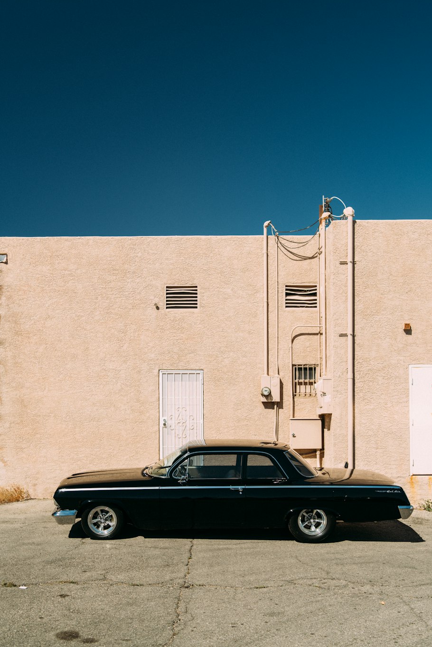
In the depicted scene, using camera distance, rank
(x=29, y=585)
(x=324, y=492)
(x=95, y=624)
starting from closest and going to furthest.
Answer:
1. (x=95, y=624)
2. (x=29, y=585)
3. (x=324, y=492)

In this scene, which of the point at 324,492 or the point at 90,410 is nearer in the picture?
the point at 324,492

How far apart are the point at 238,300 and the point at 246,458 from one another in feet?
11.8

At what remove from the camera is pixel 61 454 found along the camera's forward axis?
1021cm

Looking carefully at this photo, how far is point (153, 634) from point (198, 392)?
572cm

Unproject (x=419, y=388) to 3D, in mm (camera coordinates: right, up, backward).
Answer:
(3449, -1104, -9727)

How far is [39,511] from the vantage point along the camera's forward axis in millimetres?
9281

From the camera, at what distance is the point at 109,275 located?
10439 mm

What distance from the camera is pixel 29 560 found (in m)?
6.59

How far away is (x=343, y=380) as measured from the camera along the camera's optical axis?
9.69 m

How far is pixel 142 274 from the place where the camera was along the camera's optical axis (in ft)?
34.3

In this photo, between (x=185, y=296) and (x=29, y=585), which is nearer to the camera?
(x=29, y=585)

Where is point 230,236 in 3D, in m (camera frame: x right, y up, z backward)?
(0.26, 1.58, -10.48)

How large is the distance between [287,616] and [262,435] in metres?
5.16

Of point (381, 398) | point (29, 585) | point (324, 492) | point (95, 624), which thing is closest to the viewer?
point (95, 624)

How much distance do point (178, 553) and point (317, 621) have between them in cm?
240

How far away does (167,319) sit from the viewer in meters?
10.4

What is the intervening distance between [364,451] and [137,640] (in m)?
5.99

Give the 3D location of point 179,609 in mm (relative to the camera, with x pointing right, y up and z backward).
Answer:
(-330, -2570, -5200)

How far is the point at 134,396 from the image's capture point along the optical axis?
403 inches

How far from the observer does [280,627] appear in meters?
4.78

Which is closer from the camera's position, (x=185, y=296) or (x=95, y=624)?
(x=95, y=624)

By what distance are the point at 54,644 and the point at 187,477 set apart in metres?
3.09
